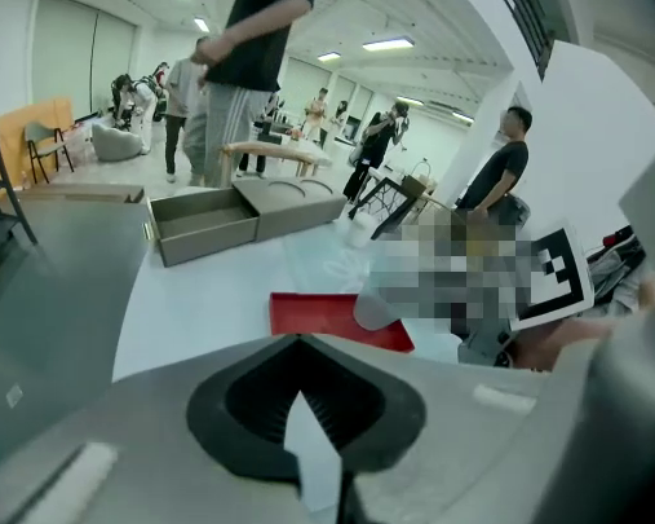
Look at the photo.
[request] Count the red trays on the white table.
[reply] One
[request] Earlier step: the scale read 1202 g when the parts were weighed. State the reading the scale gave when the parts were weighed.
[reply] The scale read 1202 g.
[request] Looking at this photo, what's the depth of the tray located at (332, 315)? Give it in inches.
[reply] The camera is 10.9 inches from the tray located at (332, 315).
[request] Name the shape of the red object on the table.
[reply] Roughly rectangular, with raised edges
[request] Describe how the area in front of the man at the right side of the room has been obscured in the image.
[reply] Blocky pixelation
